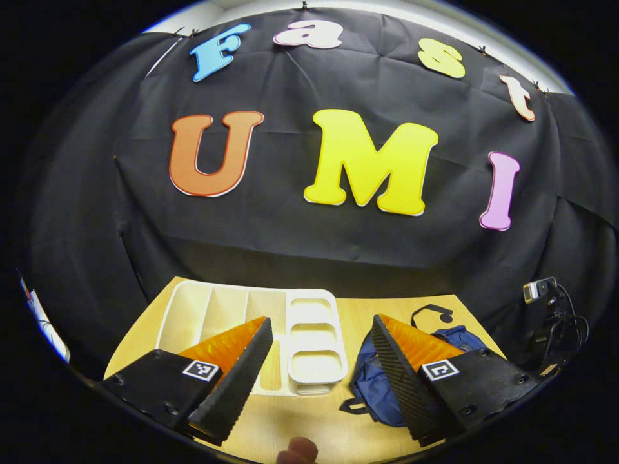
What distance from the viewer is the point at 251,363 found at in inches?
3.54

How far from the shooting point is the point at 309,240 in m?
0.559

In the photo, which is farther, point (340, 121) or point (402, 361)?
point (340, 121)

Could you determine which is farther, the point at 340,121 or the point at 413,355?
the point at 340,121

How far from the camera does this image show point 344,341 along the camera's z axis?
467mm

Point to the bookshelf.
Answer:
(302, 335)

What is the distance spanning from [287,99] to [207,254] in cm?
56.9

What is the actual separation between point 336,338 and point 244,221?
1.341ft

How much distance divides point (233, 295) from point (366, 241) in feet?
1.234

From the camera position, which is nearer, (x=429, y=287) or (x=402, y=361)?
(x=402, y=361)

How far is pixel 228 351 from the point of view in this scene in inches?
3.42

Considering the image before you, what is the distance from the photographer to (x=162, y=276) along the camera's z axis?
64.0 centimetres

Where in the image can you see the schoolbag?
(376, 396)

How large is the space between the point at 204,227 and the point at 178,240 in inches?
5.04

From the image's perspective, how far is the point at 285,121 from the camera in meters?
0.458

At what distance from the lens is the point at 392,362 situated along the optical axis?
83mm

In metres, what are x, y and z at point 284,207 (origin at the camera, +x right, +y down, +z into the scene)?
(-0.068, -0.074, 0.531)

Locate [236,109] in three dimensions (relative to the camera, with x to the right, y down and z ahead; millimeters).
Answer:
(-211, -386, 446)

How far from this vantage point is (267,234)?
0.561m
